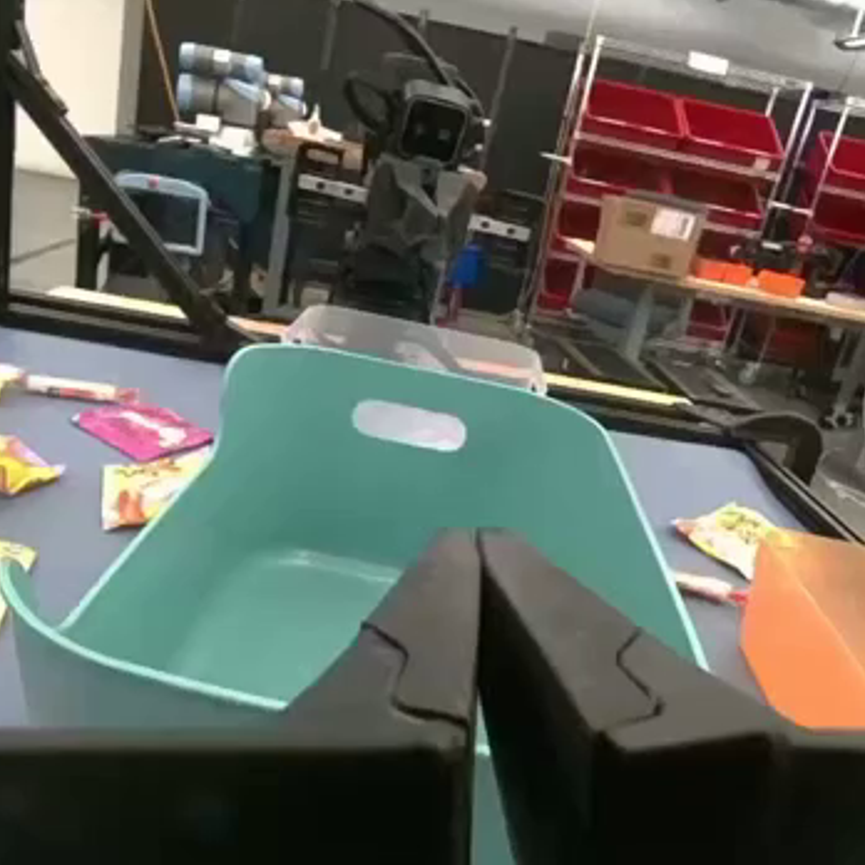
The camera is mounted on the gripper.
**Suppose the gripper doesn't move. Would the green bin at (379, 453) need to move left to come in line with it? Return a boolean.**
False

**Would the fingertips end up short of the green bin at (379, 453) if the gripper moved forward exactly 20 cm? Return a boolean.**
True

